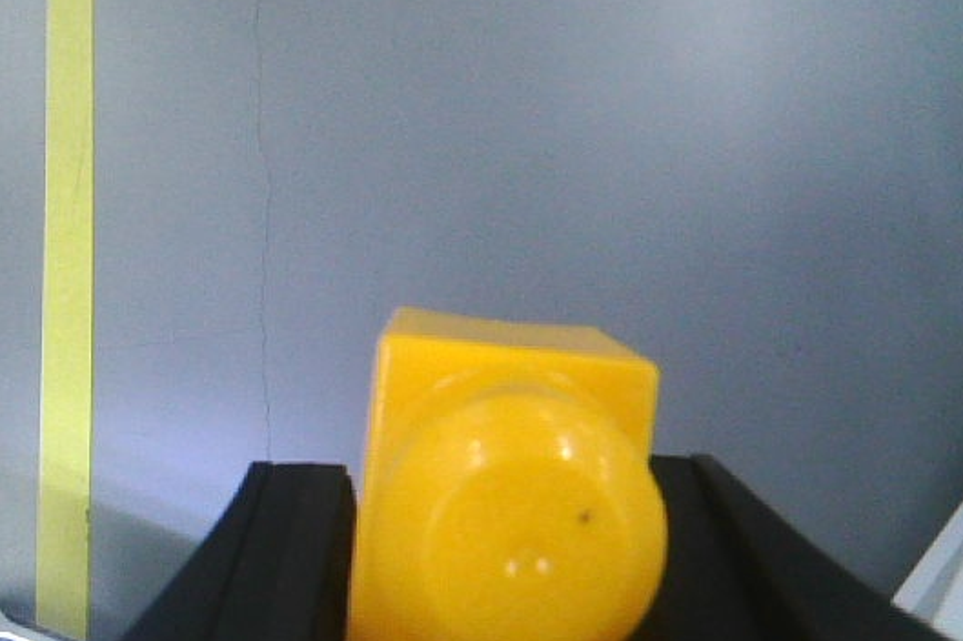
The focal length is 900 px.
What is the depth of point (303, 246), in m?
1.127
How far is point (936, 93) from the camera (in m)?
1.270
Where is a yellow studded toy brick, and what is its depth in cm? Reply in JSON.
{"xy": [506, 552], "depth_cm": 9.4}
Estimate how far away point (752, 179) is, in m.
1.210
